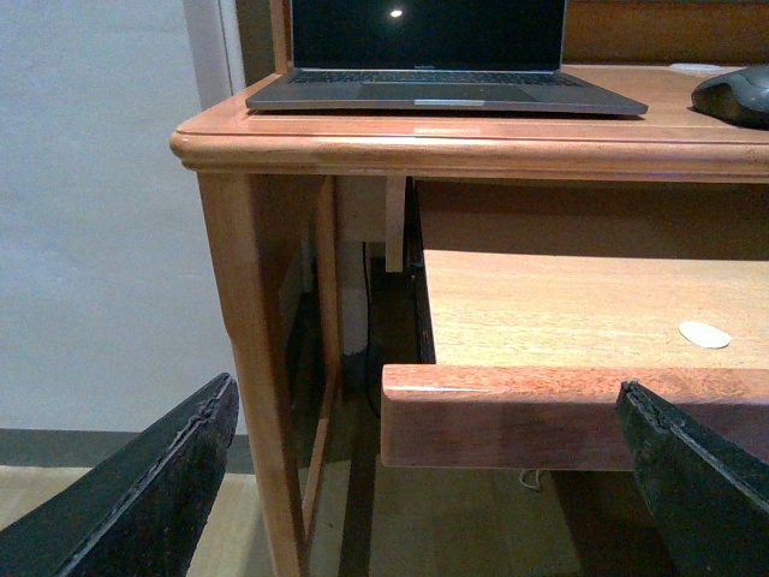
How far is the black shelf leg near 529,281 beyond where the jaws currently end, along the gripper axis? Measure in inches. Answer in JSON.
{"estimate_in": null}
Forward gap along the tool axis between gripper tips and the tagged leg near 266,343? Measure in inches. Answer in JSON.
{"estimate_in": null}
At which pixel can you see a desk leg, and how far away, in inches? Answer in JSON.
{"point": [260, 360], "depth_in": 16.2}
